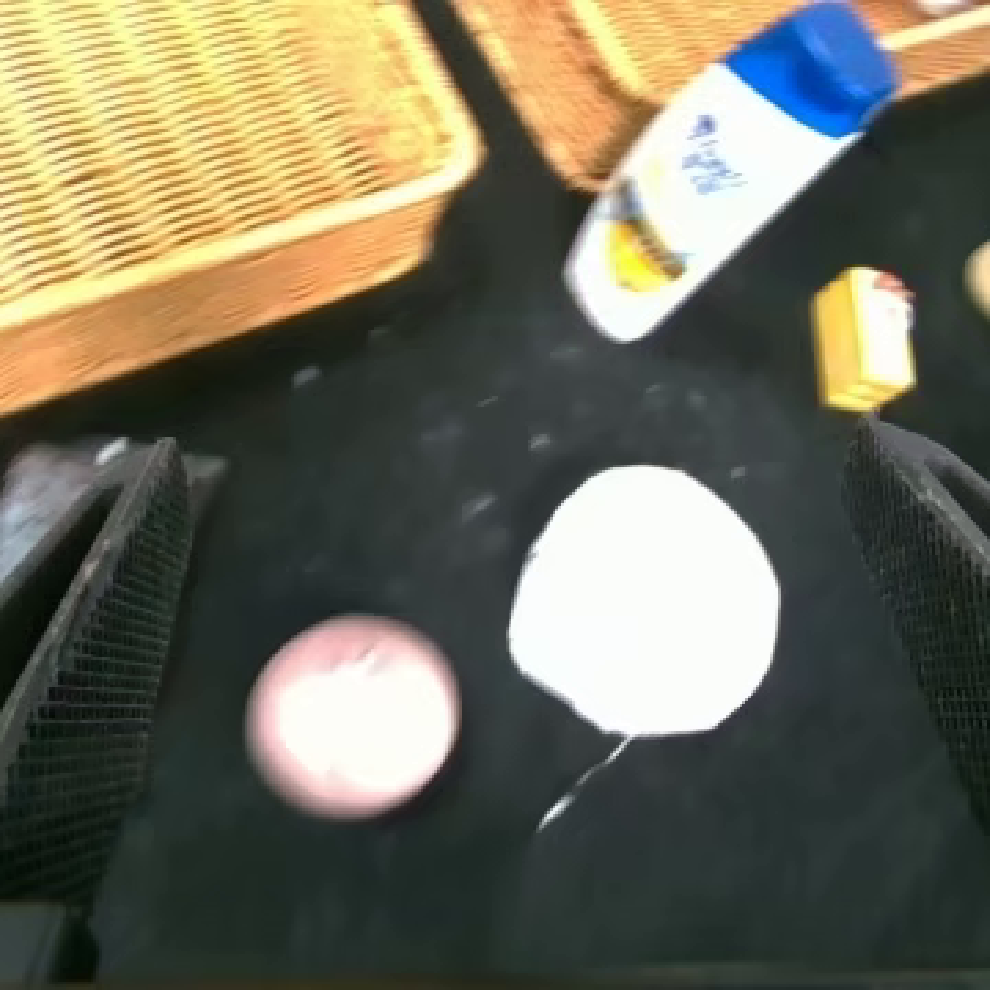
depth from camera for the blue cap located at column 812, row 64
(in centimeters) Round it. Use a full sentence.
The blue cap located at column 812, row 64 sits 29 centimeters from the camera.
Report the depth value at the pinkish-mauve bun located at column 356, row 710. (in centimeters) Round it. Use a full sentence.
The distance between the lens and the pinkish-mauve bun located at column 356, row 710 is 28 centimeters.
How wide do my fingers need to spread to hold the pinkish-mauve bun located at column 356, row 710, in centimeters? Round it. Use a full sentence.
The real-world width of the pinkish-mauve bun located at column 356, row 710 is close to 7 centimeters.
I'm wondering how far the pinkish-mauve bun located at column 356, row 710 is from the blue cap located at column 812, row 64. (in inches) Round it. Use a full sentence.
Between the blue cap located at column 812, row 64 and the pinkish-mauve bun located at column 356, row 710, the distance is 10 inches.
